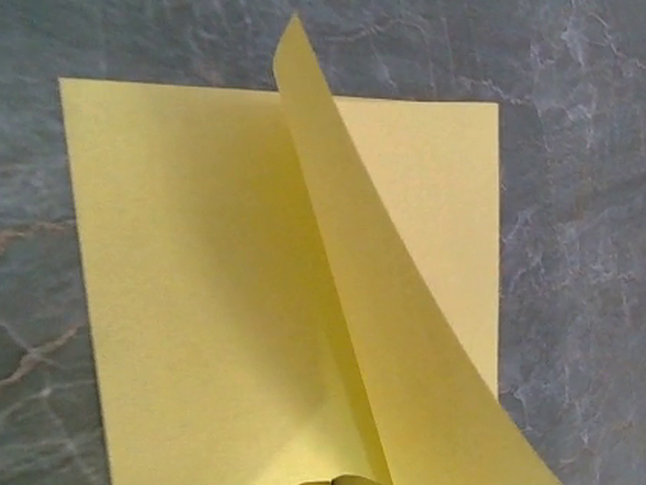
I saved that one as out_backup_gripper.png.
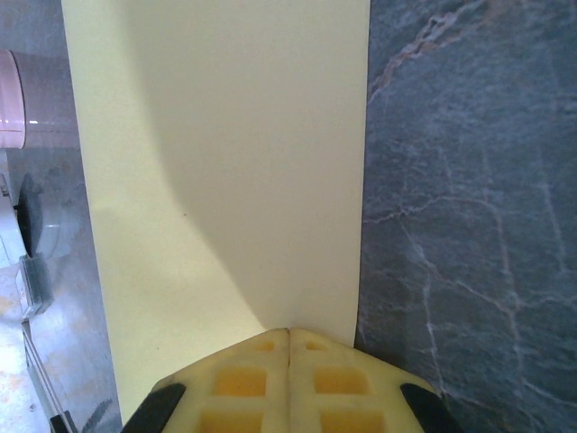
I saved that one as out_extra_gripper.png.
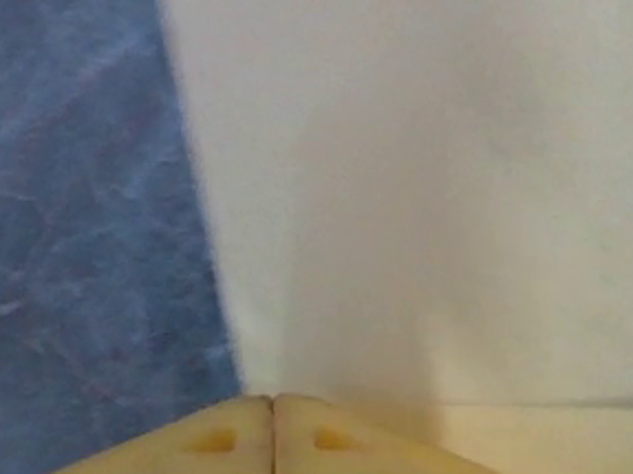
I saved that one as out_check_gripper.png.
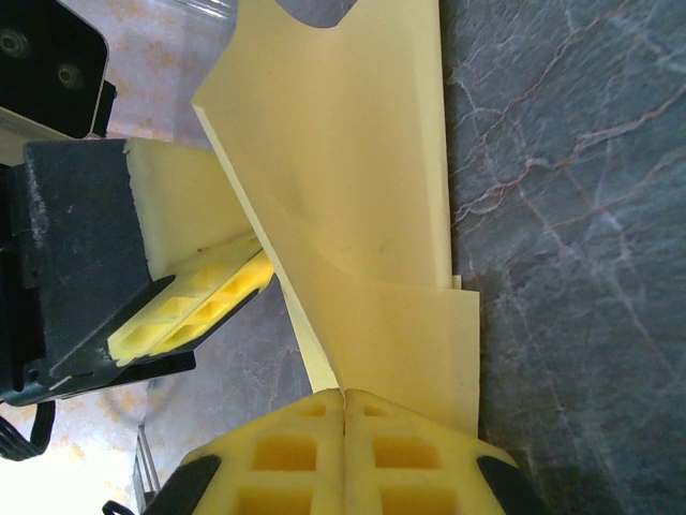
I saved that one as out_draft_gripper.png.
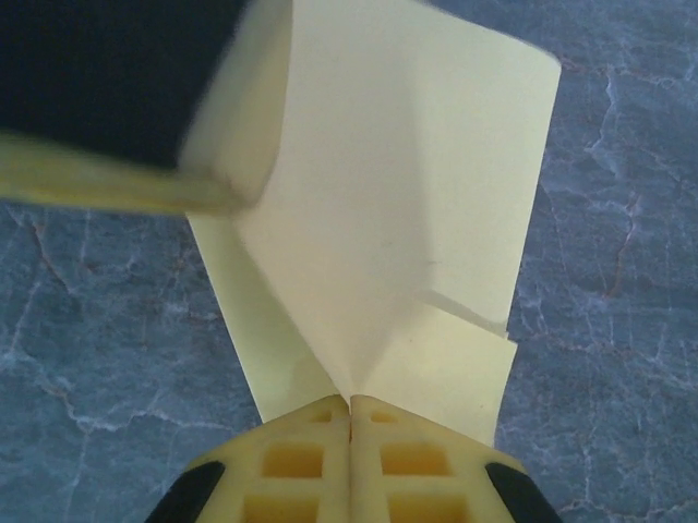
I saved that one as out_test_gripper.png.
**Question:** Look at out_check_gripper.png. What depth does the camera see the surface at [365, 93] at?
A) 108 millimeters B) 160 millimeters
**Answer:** A

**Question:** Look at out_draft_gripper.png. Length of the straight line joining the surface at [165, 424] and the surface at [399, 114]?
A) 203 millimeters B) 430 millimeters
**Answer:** B

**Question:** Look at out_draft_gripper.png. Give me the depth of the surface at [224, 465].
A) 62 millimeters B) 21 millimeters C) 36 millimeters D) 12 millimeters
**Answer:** A

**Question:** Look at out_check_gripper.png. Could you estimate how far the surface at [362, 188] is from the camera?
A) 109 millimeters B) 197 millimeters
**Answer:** A

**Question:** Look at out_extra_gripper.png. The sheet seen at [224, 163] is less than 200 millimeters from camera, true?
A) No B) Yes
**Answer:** B

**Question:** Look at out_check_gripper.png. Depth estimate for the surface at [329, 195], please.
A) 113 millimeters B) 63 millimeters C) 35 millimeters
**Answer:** A

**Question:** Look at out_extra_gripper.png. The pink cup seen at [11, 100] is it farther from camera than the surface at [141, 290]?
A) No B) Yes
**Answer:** B

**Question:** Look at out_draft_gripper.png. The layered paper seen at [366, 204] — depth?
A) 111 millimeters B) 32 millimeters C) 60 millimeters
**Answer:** A

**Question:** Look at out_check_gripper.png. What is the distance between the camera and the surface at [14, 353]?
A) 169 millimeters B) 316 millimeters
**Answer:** A

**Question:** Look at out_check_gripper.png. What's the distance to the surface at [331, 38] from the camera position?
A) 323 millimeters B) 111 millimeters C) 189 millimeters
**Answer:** B

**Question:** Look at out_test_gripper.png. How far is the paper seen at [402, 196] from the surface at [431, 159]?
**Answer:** 17 millimeters.

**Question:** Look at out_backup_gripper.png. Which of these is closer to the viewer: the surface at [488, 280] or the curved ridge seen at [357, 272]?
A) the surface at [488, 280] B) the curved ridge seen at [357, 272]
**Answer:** B

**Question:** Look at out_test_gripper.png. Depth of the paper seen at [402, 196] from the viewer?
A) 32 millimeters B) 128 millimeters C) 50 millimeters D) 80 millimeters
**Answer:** B

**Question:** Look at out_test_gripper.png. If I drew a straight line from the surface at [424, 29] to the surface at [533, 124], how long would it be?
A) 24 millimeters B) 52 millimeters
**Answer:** B

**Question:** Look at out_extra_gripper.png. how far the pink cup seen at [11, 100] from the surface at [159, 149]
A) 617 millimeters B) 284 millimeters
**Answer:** B

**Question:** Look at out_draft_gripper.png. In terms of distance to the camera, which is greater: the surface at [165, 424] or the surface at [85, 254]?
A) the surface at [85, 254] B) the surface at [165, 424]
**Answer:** B

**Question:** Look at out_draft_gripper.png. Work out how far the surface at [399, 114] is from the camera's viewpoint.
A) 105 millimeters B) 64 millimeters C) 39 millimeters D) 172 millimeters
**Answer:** A

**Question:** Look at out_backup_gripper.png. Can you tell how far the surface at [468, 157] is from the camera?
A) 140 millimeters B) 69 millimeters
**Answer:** A

